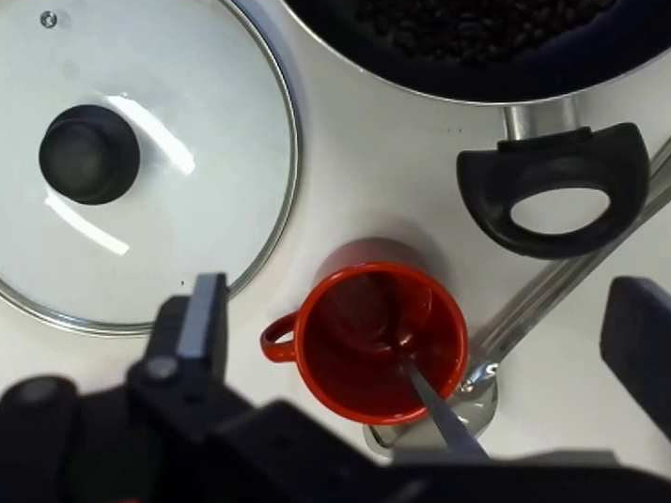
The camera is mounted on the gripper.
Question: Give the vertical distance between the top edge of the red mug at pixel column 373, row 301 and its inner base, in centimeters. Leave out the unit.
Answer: 7.4

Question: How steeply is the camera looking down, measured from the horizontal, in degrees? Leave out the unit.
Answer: 75

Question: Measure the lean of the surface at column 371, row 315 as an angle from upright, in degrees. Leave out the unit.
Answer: 88

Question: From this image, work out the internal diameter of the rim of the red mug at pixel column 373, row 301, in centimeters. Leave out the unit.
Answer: 8.6

